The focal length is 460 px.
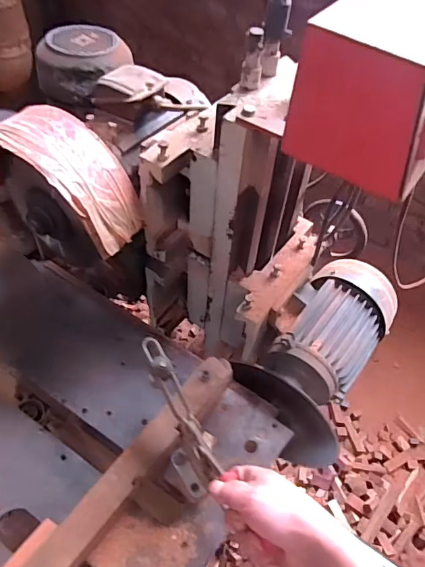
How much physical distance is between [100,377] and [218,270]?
26.5 centimetres

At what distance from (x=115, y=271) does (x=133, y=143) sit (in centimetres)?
24.9

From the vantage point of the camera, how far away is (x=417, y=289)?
5.376 feet

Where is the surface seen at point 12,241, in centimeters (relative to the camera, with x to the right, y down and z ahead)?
(-45.1, -8.7, 107.8)

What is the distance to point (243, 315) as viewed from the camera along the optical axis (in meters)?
0.73

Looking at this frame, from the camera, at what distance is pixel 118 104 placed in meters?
0.71

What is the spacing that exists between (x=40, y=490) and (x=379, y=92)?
0.57 metres

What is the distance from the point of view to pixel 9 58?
1.94 metres

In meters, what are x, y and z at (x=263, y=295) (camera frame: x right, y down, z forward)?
(0.084, 0.025, 0.757)

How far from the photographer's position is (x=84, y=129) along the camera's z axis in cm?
62.8

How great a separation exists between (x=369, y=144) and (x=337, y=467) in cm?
104.7

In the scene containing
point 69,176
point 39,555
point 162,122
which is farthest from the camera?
point 162,122

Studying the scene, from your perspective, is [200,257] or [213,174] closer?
[213,174]

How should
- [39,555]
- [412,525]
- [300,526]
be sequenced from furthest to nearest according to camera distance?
[412,525]
[39,555]
[300,526]

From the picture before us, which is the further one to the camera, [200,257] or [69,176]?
[200,257]

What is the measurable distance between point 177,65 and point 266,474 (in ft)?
7.23

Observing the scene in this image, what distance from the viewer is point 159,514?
3.071 feet

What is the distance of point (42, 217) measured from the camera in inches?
26.45

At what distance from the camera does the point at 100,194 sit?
609mm

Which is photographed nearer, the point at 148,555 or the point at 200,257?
the point at 148,555

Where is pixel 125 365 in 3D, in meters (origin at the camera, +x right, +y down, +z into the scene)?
(-0.129, 0.125, 0.681)

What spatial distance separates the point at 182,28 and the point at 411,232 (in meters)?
1.27

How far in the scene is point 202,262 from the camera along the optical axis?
2.634ft
